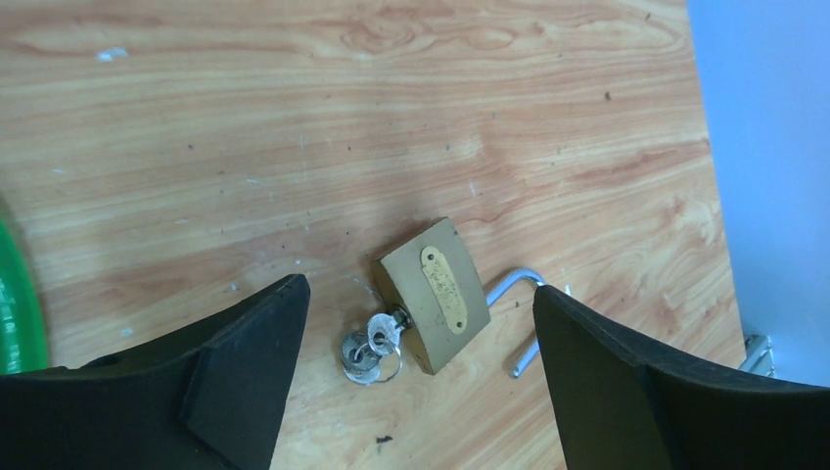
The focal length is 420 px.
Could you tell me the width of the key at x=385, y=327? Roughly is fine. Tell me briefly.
Best guess: 16 millimeters.
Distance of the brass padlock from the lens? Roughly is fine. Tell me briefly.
Roughly 210 millimeters from the viewpoint.
